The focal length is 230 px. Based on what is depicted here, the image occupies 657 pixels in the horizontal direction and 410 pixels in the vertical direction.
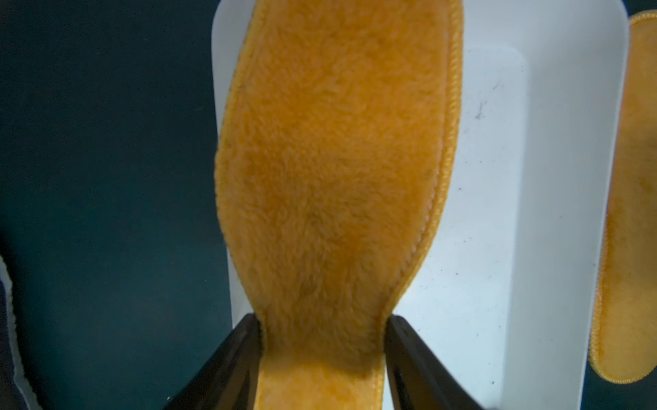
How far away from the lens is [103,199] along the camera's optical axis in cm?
13.9

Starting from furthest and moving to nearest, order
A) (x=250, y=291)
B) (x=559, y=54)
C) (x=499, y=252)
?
1. (x=499, y=252)
2. (x=559, y=54)
3. (x=250, y=291)

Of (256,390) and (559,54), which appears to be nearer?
(256,390)

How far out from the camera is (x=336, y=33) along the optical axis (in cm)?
6.6

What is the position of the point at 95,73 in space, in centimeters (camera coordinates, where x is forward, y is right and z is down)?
(13.0, -13.1, -6.8)

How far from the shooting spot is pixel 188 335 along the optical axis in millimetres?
152

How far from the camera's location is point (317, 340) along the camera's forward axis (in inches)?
3.15

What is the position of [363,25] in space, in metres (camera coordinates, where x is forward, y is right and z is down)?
(0.066, 0.011, -0.047)

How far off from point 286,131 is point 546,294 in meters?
0.18

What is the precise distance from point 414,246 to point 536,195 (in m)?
0.12

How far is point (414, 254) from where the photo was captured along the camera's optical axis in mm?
76

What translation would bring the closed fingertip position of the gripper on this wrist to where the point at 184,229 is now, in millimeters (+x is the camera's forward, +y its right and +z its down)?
(48, -89, -33)

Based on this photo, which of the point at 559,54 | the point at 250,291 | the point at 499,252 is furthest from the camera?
the point at 499,252

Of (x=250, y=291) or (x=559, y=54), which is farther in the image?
(x=559, y=54)

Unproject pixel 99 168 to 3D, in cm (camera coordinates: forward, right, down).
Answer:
(13.7, -13.6, -1.8)

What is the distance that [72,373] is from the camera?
15.2 centimetres

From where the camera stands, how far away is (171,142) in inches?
5.39

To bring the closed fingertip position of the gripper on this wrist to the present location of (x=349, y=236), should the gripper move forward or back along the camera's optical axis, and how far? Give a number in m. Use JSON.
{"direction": "back", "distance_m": 0.019}

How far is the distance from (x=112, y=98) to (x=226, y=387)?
0.16 m

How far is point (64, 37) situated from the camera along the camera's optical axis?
127 mm

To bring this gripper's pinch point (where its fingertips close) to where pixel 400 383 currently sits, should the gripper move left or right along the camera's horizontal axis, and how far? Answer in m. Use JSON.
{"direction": "right", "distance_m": 0.025}

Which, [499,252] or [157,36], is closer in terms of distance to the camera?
[157,36]

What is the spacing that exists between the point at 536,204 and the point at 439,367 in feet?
0.42

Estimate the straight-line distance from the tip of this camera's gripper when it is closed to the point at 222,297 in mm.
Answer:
88

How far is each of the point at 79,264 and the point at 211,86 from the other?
133mm

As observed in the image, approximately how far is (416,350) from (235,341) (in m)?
0.06

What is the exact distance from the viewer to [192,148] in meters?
0.14
